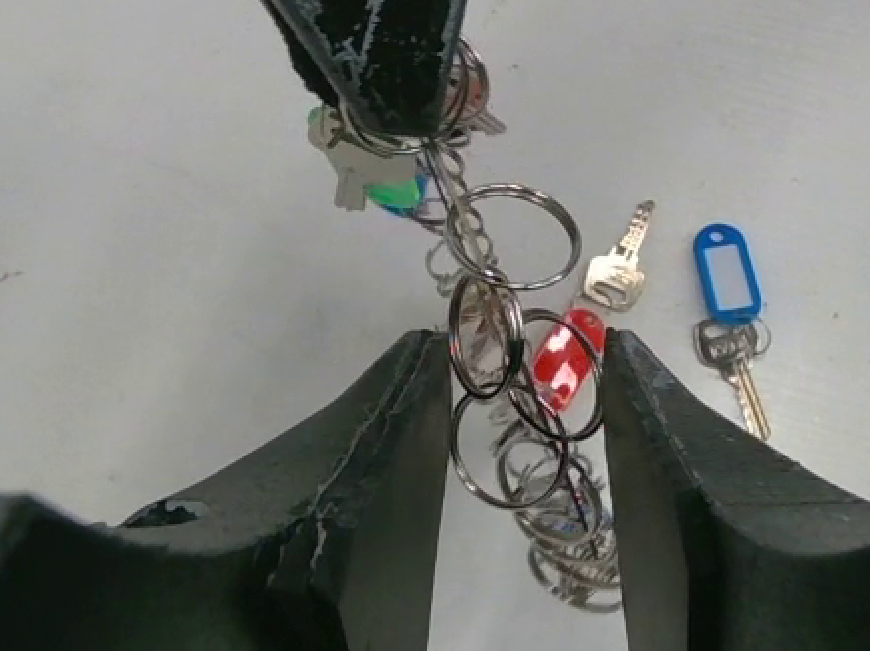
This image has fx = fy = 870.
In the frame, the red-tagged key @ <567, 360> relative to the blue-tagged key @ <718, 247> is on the left.
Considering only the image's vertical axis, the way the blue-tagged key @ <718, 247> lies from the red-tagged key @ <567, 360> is up.
